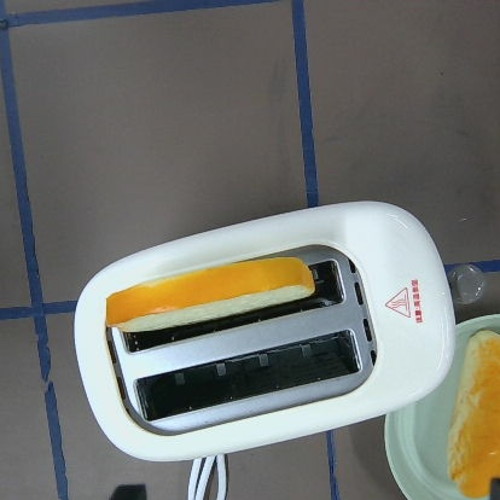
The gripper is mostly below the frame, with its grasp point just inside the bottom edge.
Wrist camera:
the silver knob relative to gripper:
0.108 m to the right, then 0.047 m up, then 0.188 m forward
